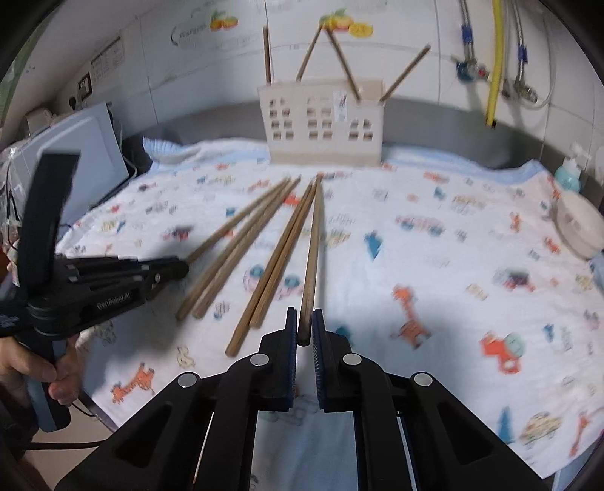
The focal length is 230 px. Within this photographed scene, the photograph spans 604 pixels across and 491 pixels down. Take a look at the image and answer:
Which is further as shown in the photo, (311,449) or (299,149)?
(299,149)

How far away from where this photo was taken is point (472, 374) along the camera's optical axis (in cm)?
11.0

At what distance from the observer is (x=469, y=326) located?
135 millimetres

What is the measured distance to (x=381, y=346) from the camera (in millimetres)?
139

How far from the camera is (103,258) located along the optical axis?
0.155 metres

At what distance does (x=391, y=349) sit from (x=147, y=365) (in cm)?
17.8

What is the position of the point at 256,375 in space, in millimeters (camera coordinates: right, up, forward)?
(-15, -41, 71)

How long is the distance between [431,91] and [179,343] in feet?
1.795

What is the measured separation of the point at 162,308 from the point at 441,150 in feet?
1.723

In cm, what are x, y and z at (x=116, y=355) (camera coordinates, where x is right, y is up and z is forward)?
(-15.9, -8.4, 13.9)

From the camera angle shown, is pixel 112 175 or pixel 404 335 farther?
pixel 112 175

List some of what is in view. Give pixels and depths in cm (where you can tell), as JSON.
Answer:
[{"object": "tiled wall", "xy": [455, 88], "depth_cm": 29.2}, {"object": "white appliance", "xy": [98, 151]}]

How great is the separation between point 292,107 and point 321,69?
0.491 ft

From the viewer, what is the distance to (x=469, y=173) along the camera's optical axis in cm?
32.7

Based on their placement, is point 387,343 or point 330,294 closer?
point 387,343

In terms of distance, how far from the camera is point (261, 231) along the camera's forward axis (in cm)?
23.9

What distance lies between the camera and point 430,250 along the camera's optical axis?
198 millimetres

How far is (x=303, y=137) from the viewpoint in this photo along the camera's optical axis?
33.1 cm
